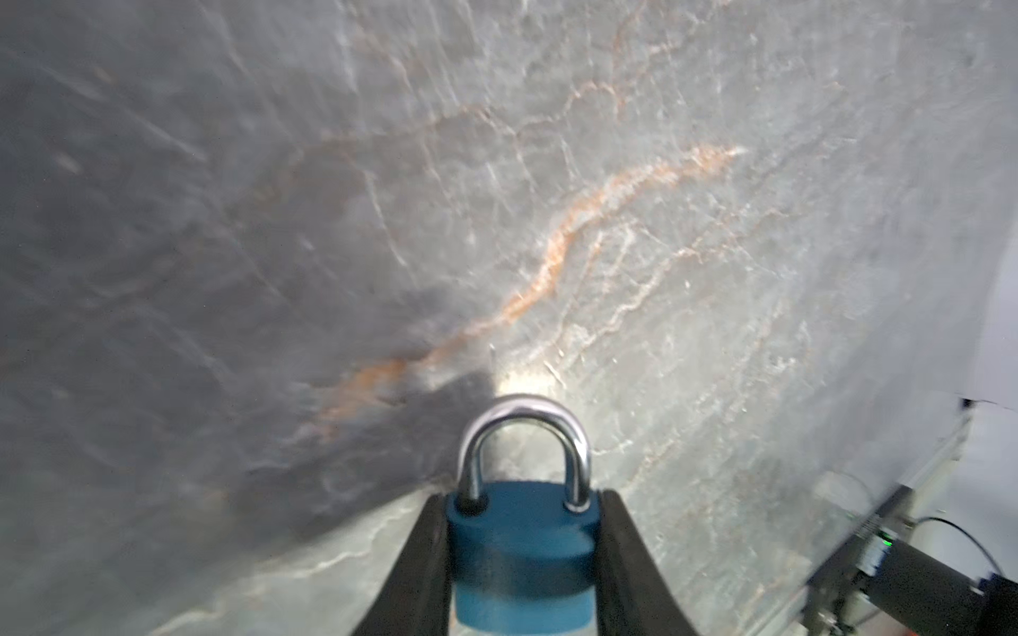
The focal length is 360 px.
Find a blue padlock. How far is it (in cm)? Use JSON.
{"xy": [521, 528], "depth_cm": 7.8}
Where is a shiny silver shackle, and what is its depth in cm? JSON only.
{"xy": [578, 504], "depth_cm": 8.3}
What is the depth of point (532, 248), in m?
0.109
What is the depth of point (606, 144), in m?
0.114
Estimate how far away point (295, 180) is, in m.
0.078
